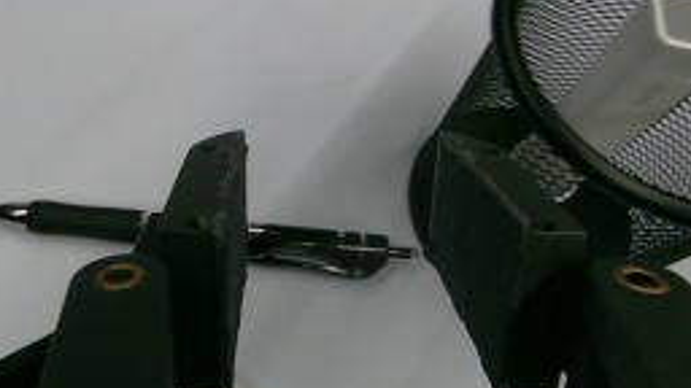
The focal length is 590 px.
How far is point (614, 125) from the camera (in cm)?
17.2
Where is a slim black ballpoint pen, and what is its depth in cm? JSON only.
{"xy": [93, 222], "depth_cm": 19.7}
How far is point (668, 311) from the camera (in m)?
0.063
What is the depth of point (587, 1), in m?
0.169
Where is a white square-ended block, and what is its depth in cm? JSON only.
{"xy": [668, 52], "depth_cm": 14.3}
